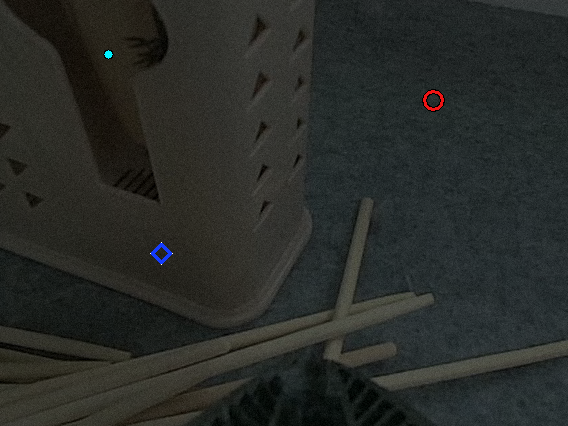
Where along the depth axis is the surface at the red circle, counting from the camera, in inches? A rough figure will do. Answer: It's about 13 inches away.
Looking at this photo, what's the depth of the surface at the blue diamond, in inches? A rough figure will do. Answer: 8 inches or so.
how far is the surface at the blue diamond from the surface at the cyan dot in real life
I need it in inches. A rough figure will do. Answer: Roughly 3 inches in a straight line.
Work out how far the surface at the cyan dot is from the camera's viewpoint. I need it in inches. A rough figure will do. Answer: Roughly 7 inches from the viewpoint.
